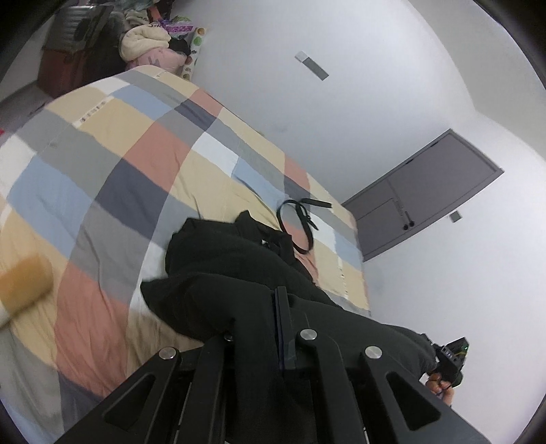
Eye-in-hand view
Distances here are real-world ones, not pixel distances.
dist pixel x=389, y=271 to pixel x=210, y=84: 2.35 m
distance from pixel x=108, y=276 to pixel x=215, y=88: 2.00 m
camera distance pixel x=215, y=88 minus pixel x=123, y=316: 1.28 m
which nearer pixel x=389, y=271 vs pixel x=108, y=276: pixel x=108, y=276
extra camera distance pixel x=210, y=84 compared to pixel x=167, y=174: 1.02 m
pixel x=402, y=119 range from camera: 1.57 m
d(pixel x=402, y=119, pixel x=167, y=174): 2.19 m
